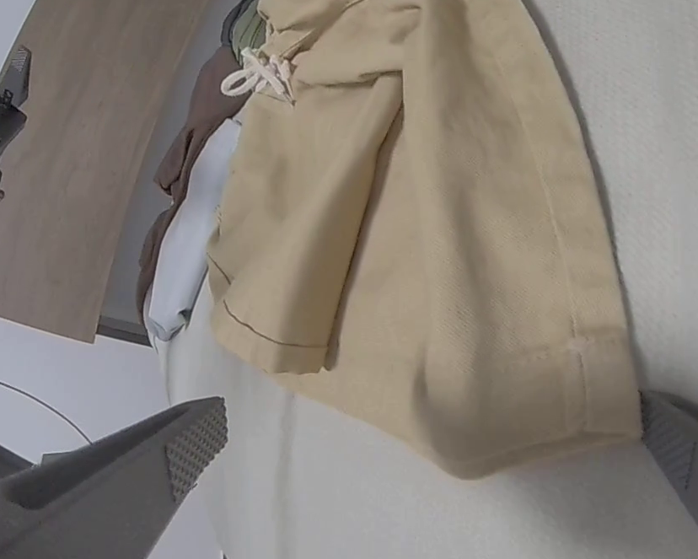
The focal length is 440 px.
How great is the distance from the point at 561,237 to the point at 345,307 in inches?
4.20

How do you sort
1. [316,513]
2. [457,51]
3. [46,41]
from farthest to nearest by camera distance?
[46,41]
[316,513]
[457,51]

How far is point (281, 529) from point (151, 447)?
17.3cm

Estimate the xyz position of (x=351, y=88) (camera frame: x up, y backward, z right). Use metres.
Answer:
(0.104, -0.226, -0.001)

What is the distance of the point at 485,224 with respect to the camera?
0.114 meters

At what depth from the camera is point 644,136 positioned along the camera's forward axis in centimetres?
8.2

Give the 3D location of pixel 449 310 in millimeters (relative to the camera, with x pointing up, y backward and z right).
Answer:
(-8, -112, 26)

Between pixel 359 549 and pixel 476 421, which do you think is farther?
pixel 359 549

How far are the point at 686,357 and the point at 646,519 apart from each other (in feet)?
0.114

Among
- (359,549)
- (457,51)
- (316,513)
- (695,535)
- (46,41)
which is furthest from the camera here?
(46,41)

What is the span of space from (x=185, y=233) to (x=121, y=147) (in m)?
0.599

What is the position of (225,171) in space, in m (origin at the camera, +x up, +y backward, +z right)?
(0.110, -0.456, -0.134)

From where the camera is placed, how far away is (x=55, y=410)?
0.930m

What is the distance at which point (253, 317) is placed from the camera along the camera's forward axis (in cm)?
18.6

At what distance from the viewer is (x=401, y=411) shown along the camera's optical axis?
0.144 m

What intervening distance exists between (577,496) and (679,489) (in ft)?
0.083

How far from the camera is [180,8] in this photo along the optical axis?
3.060ft

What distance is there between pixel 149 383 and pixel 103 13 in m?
0.867

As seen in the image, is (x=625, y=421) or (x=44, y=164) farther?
(x=44, y=164)

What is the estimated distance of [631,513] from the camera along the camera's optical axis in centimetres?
7.6

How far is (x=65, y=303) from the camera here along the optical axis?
0.913 m

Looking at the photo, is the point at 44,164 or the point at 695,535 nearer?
the point at 695,535

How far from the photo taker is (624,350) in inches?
3.20
